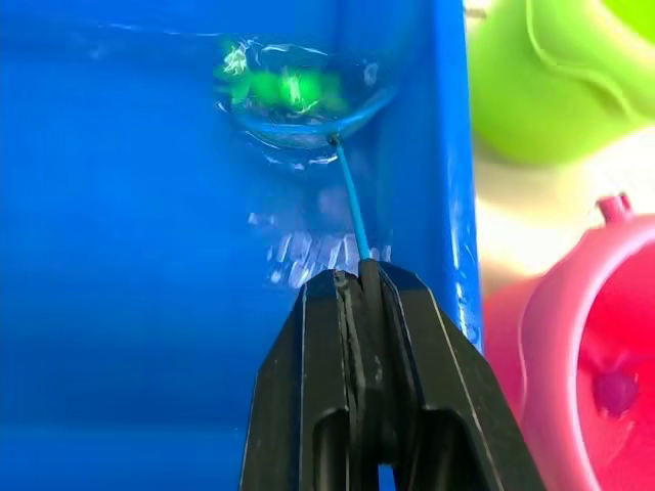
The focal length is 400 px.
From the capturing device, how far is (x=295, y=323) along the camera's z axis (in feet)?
0.226

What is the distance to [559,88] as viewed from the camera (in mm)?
159

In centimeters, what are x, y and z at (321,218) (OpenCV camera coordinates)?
(-0.3, -1.1, 17.5)

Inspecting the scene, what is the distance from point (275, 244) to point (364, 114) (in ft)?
0.216

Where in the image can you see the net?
(307, 101)

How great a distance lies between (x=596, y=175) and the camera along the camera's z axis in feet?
0.741

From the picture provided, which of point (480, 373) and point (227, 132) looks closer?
point (480, 373)

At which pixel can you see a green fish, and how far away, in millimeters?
(280, 87), 179 millimeters

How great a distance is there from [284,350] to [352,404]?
0.014m

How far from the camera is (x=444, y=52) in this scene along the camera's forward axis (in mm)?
121

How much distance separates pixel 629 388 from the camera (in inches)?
7.04

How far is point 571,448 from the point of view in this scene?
9.8 centimetres

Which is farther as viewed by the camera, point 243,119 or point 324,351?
point 243,119

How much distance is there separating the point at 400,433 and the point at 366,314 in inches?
0.81

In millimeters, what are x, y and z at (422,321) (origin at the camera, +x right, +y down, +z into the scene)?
(16, 13, 67)

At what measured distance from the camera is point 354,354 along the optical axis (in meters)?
0.065

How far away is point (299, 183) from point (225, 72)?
0.061 meters

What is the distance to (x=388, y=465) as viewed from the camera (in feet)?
0.205
